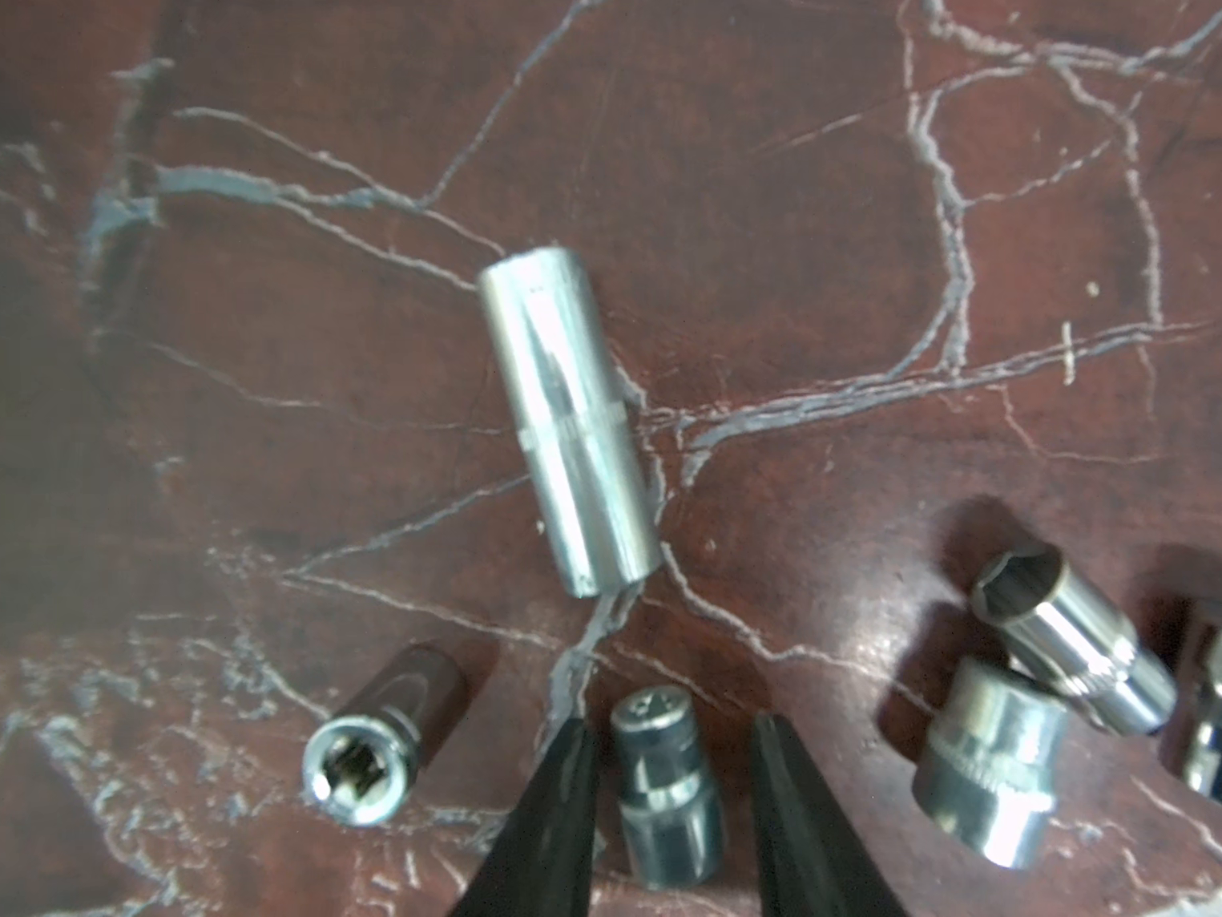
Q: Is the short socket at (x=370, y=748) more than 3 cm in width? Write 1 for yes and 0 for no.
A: 0
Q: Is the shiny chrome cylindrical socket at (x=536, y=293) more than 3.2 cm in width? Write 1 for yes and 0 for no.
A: 0
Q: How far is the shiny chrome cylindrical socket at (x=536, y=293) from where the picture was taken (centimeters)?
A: The shiny chrome cylindrical socket at (x=536, y=293) appears at a camera distance of 8 cm.
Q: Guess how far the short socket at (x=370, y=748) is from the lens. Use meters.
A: From the lens, the short socket at (x=370, y=748) is about 0.08 m away.
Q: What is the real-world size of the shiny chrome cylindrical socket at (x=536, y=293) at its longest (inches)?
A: In real life, the shiny chrome cylindrical socket at (x=536, y=293) is about 2 in long.
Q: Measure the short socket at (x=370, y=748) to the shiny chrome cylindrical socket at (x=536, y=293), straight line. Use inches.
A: A straight line from the short socket at (x=370, y=748) to the shiny chrome cylindrical socket at (x=536, y=293) would be 3 in long.
